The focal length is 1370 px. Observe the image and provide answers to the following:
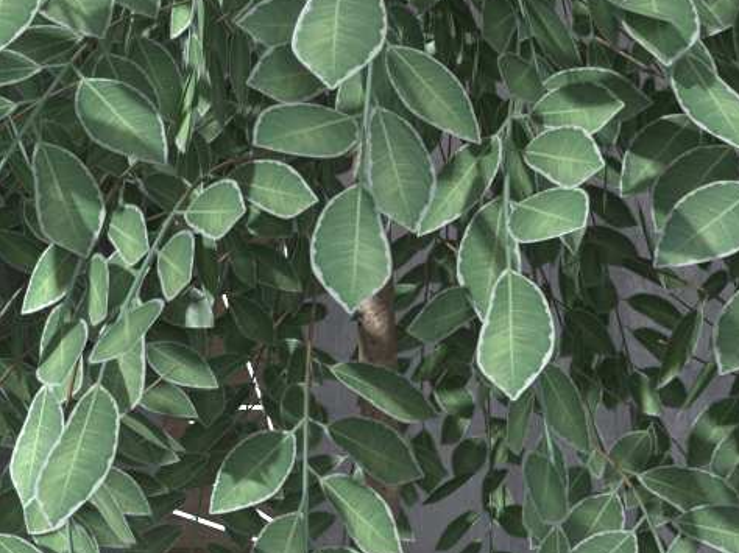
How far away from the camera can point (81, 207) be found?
72 centimetres

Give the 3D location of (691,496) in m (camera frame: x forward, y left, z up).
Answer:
(0.72, -0.17, -0.12)

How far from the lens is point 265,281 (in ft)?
4.00

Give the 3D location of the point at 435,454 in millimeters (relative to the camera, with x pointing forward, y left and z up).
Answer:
(1341, -65, -176)

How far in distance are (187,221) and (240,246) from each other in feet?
1.77

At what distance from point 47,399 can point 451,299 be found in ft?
0.68

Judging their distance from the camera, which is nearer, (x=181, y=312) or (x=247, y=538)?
(x=181, y=312)

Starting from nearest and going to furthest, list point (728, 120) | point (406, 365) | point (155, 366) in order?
point (728, 120)
point (155, 366)
point (406, 365)

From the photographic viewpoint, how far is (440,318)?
26.6 inches

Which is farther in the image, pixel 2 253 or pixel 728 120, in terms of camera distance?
pixel 2 253

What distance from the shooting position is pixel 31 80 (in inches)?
38.9

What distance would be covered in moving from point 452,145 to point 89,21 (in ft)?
12.4

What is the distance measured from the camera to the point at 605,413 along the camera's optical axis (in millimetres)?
4116

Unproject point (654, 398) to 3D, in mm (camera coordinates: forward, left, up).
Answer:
(1152, -243, -104)

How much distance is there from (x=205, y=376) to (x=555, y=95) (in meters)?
0.46

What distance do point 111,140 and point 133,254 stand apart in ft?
0.26

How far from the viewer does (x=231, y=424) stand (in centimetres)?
125

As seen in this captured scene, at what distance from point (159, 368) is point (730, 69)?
472mm

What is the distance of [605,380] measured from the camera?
1244 mm

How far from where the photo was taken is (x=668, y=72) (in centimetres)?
64

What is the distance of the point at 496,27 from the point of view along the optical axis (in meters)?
0.74

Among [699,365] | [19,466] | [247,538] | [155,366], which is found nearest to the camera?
[19,466]

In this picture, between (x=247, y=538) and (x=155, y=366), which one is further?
(x=247, y=538)
